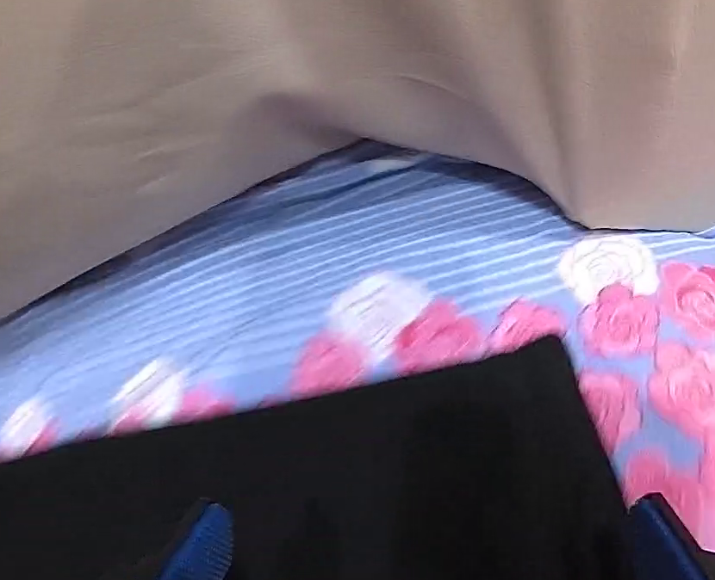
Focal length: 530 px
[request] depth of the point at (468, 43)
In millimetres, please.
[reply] Roughly 166 millimetres.
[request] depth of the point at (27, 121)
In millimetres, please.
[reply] Roughly 159 millimetres.
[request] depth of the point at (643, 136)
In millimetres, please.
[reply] Roughly 176 millimetres.
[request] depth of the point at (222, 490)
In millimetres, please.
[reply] Roughly 162 millimetres.
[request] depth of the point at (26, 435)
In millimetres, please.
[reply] Roughly 214 millimetres.
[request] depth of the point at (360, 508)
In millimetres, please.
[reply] Roughly 147 millimetres.
